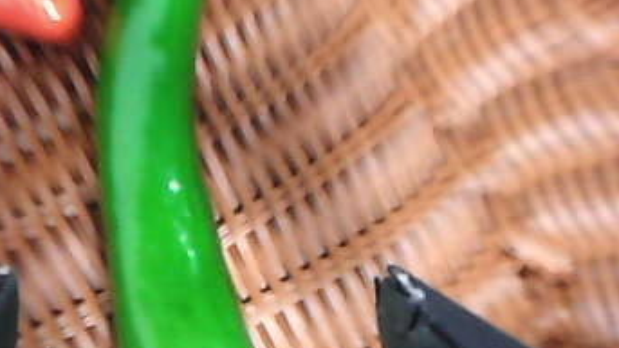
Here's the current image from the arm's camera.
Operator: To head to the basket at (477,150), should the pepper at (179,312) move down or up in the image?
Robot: up
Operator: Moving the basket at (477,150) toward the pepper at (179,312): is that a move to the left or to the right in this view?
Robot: left
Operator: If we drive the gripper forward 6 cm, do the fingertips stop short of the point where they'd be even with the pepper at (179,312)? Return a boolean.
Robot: false
